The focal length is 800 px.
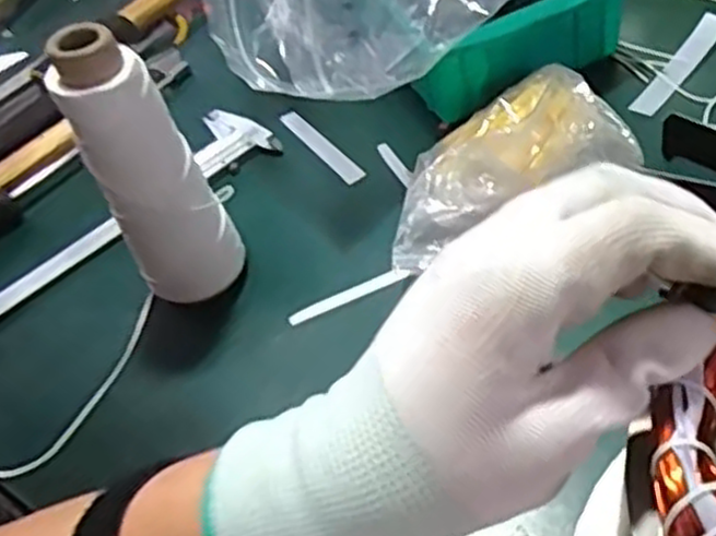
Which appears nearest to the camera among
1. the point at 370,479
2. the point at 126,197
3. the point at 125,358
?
the point at 370,479

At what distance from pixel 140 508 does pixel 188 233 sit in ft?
0.728

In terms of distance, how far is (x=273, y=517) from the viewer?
0.246 m

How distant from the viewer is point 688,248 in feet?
0.658

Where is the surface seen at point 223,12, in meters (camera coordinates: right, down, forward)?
(-0.089, -0.180, 0.585)

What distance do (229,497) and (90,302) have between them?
1.062 feet

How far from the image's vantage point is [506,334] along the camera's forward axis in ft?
0.676

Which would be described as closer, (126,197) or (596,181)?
(596,181)

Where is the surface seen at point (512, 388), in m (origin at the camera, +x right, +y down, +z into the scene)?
(0.042, 0.032, 0.214)

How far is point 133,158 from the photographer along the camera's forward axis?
42.0 centimetres

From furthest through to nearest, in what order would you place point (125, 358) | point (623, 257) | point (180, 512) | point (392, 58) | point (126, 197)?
point (392, 58) → point (125, 358) → point (126, 197) → point (180, 512) → point (623, 257)

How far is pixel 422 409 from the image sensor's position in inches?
8.54

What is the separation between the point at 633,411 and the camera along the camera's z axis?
21.6 cm

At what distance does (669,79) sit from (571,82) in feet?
0.312

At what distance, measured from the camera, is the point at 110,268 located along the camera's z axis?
565mm

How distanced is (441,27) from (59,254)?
0.290 meters

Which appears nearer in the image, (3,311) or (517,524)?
(517,524)

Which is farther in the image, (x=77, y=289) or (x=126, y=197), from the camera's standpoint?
(x=77, y=289)

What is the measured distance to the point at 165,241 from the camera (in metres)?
0.475

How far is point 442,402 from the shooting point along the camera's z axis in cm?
21.2

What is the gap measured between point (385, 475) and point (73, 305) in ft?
1.221

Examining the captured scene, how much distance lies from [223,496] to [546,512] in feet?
0.636

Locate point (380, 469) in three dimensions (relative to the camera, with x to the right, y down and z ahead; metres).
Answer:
(0.008, 0.056, 0.227)
